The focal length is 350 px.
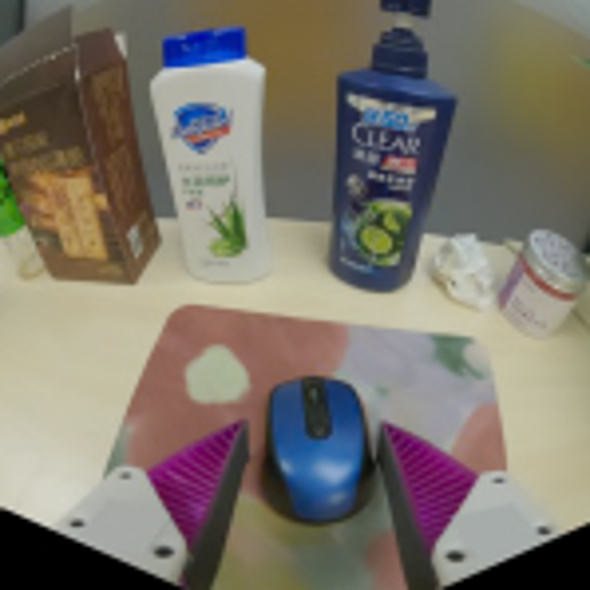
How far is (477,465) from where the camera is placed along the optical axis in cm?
17.7

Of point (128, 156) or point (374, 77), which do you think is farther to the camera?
point (128, 156)

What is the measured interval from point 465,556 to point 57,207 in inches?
13.22

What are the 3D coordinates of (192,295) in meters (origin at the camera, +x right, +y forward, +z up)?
(-0.088, 0.289, 0.000)

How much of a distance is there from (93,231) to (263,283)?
0.518 feet

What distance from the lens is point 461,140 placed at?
362mm

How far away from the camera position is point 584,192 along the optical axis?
0.357 meters

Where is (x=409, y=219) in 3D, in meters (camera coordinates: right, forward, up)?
(0.081, 0.233, 0.054)

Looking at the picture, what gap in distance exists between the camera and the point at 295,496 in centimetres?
14.9

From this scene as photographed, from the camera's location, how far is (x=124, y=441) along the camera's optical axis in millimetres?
192

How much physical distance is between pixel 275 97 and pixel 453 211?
28.2 cm

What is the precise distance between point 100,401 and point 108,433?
0.090 ft

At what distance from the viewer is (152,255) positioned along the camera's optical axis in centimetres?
32.6

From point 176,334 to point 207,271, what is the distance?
63 millimetres

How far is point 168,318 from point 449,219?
15.26 inches

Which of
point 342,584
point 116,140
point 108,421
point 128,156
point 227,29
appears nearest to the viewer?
point 342,584

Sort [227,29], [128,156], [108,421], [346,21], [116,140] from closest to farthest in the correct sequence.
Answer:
[227,29]
[108,421]
[116,140]
[128,156]
[346,21]

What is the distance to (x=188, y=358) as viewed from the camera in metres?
0.241

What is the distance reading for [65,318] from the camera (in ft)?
0.882

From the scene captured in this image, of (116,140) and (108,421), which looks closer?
(108,421)

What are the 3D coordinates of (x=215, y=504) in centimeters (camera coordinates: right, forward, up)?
(-2.6, 9.4, -6.7)

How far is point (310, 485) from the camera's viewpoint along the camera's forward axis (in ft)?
0.485

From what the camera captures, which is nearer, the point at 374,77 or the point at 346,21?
the point at 374,77
